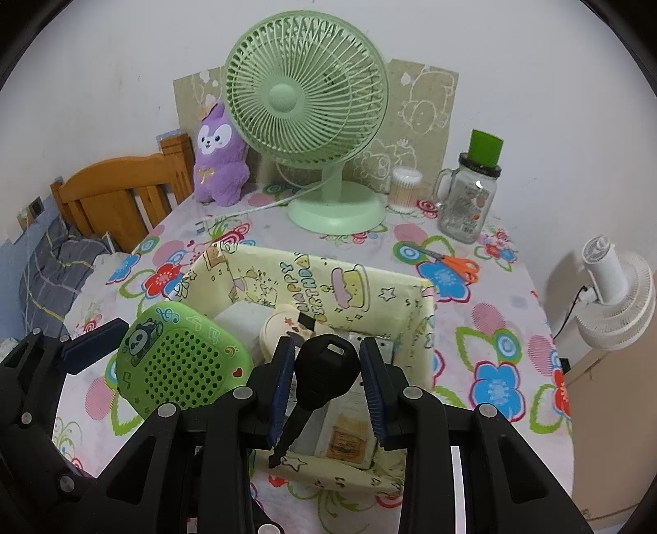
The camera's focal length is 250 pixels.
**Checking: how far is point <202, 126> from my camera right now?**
15.7 in

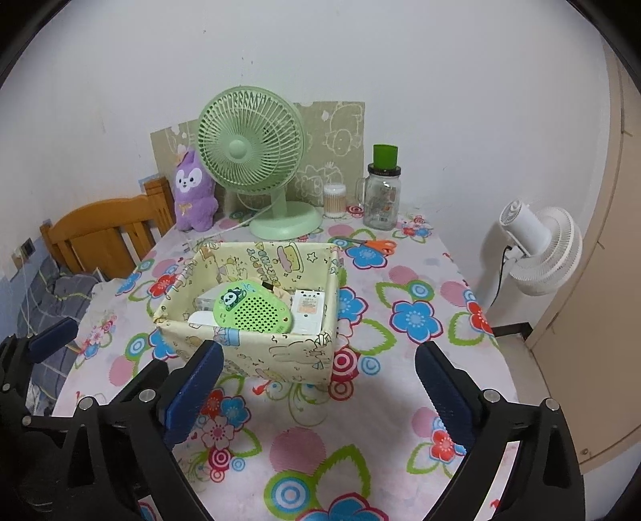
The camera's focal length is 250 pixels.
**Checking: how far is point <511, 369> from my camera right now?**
36.1 in

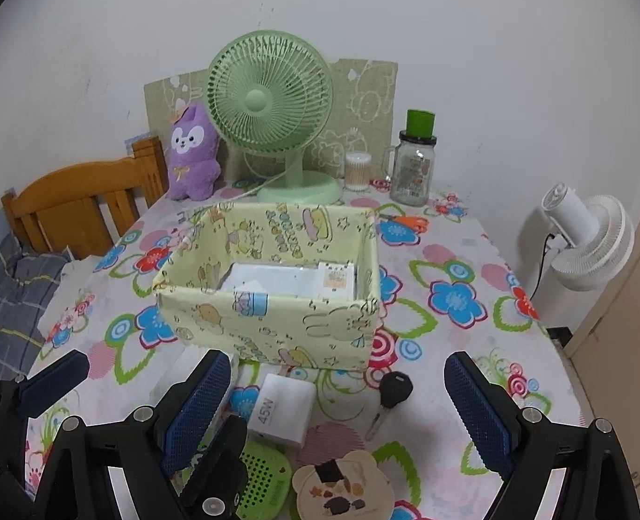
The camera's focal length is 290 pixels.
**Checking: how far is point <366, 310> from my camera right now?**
8.1 in

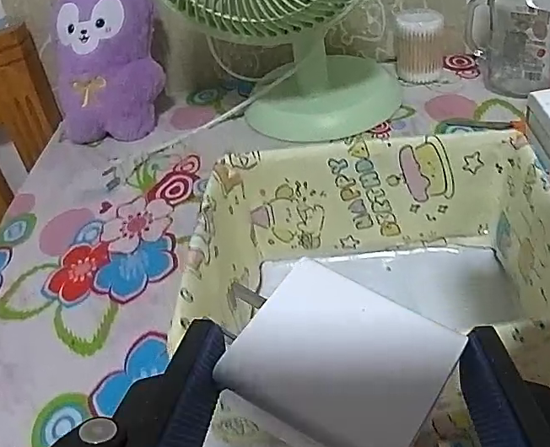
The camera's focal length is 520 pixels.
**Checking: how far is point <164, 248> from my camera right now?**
16.8 in

